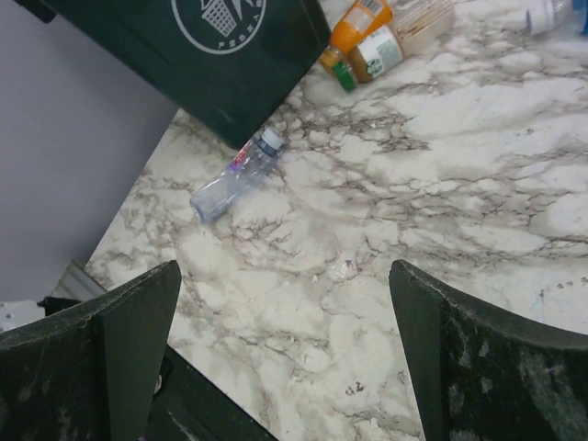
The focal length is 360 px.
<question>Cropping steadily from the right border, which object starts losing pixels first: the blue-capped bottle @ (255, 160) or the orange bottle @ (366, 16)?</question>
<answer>The orange bottle</answer>
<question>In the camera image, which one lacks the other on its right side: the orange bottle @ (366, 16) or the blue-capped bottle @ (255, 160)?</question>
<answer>The orange bottle</answer>
